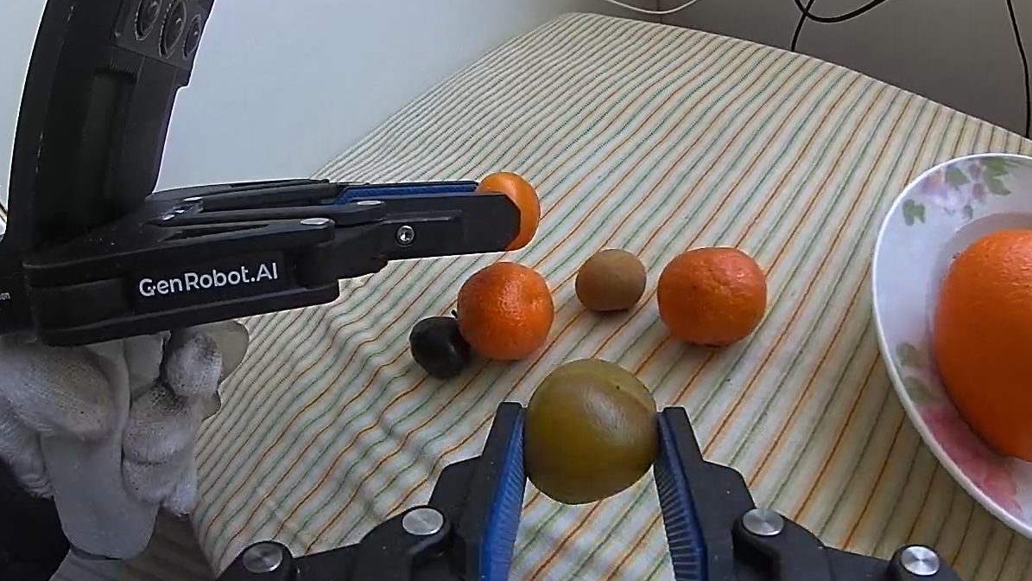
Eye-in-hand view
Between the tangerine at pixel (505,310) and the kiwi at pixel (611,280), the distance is 4.3 cm.
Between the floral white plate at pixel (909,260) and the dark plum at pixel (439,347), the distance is 18.0 cm.
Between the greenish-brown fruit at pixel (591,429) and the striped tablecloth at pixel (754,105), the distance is 24.4 cm.
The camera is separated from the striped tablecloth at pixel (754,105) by 28.3 cm.
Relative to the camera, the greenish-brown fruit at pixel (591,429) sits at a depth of 10.5 cm.
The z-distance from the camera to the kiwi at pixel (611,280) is 20.2 cm.
